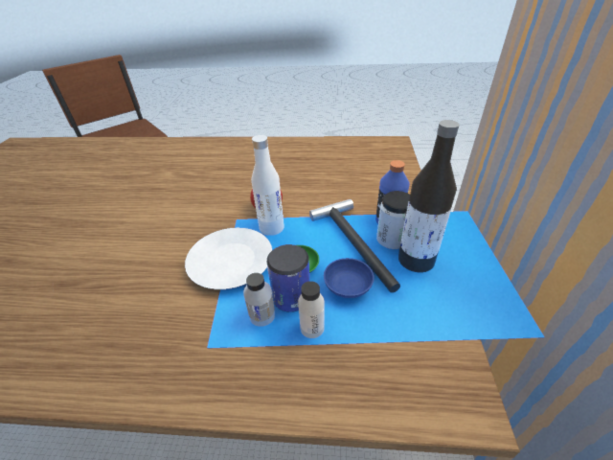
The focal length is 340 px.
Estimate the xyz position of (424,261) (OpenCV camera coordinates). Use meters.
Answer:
(0.235, 0.062, 0.680)

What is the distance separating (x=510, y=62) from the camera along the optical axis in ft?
3.104

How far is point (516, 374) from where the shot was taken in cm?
88.8

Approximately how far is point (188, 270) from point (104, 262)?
211mm

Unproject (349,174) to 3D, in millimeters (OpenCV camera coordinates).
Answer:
(125, -161, 1001)

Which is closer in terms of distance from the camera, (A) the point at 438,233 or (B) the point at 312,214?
(A) the point at 438,233

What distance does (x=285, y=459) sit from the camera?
3.803 ft

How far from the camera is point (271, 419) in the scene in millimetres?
499

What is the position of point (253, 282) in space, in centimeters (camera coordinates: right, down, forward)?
(-8.8, 8.6, 56.7)

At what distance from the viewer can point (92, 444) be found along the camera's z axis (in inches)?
47.93

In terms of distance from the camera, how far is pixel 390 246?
2.449 ft

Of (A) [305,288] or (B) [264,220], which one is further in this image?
(B) [264,220]

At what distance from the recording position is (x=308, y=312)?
54.9cm

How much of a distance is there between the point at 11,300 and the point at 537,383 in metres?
1.155

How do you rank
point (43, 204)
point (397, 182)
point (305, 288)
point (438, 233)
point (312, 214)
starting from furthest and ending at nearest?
point (43, 204), point (312, 214), point (397, 182), point (438, 233), point (305, 288)

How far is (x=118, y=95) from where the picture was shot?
214.3 centimetres

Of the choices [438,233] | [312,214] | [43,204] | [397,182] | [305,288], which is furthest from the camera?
[43,204]

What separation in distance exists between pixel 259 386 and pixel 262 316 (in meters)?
0.113

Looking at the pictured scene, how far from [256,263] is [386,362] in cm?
32.7

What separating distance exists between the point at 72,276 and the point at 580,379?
41.29 inches

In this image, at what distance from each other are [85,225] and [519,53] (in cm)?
120.9

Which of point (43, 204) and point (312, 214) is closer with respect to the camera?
point (312, 214)

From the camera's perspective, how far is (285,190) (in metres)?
0.952
